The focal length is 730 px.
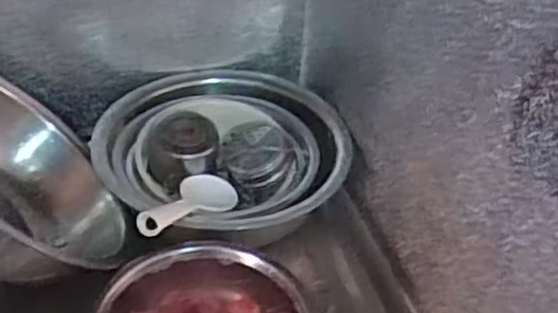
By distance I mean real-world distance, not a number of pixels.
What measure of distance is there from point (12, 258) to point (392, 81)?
1.561 ft

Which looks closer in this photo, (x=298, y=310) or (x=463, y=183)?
(x=463, y=183)

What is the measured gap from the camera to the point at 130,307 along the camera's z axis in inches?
32.98

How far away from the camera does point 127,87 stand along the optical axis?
1093mm

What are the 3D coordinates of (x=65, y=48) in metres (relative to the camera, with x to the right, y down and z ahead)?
(-0.307, -0.156, 1.035)

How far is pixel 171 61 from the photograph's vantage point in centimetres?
109.9

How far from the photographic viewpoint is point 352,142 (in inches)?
39.70

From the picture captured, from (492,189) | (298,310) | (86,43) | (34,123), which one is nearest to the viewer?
(492,189)

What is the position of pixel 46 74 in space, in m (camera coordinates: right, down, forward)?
(-0.338, -0.119, 1.047)

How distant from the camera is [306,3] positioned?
112.0 cm

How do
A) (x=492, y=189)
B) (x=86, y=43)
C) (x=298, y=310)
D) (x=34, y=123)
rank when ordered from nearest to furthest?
(x=492, y=189), (x=298, y=310), (x=34, y=123), (x=86, y=43)

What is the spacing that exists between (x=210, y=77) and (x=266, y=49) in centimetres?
14.1

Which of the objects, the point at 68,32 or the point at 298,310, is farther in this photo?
the point at 68,32

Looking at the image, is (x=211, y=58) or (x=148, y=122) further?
(x=211, y=58)

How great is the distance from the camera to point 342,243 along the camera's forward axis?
40.14 inches

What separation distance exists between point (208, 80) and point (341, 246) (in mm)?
306

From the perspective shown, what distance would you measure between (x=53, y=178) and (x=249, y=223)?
27.5 cm

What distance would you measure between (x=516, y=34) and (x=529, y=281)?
21.3 centimetres

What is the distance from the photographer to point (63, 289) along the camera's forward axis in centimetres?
91.2

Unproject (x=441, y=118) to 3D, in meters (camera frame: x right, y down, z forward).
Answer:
(0.167, -0.039, 0.756)

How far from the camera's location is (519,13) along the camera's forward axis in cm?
59.6

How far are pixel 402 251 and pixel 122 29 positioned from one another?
0.506 metres

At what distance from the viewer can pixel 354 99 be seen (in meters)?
1.005
